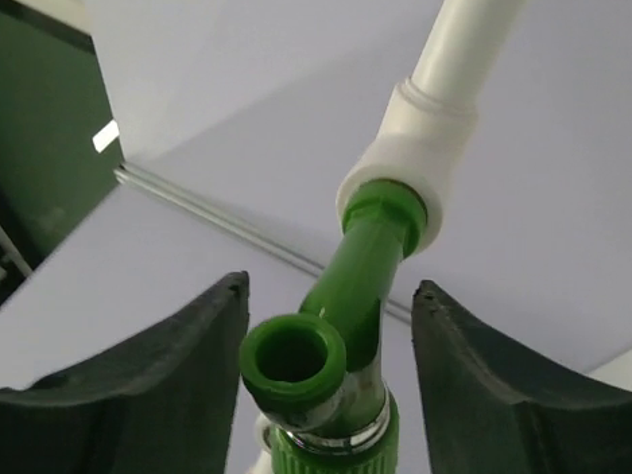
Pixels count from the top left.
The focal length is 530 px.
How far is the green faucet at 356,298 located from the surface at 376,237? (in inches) 1 in
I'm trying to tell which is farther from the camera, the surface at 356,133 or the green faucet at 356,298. The surface at 356,133
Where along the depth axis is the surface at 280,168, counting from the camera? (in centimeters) 82 cm
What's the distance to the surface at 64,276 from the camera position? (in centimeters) 95 cm
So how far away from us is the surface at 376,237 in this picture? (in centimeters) 15 cm
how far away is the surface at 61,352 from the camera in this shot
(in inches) 35 in
